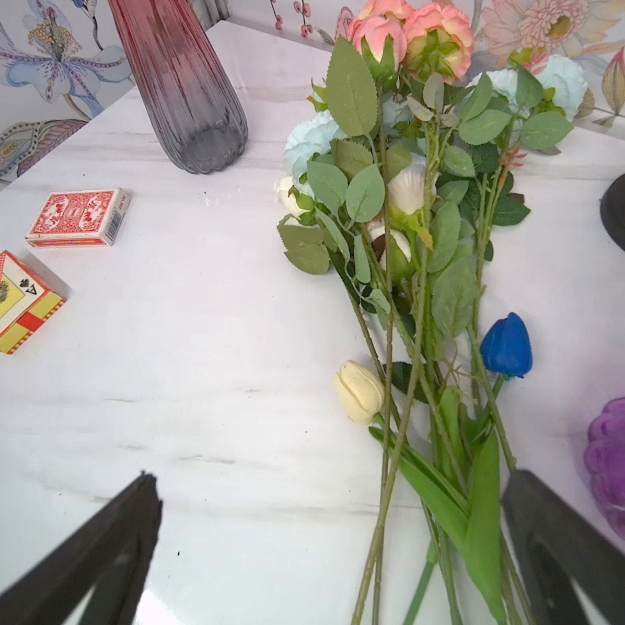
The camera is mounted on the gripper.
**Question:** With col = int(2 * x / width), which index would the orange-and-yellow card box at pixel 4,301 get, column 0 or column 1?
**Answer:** Column 0

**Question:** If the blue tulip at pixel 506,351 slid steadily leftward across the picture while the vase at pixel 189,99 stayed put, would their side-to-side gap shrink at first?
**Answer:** Yes

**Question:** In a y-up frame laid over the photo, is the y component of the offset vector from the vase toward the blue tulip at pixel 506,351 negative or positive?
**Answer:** Negative

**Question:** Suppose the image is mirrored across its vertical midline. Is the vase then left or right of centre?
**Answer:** Right

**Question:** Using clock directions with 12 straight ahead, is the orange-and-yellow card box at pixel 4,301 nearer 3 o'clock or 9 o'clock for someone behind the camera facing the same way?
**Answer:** 9 o'clock

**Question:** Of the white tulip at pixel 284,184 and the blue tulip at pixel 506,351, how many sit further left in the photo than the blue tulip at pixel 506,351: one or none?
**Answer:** One

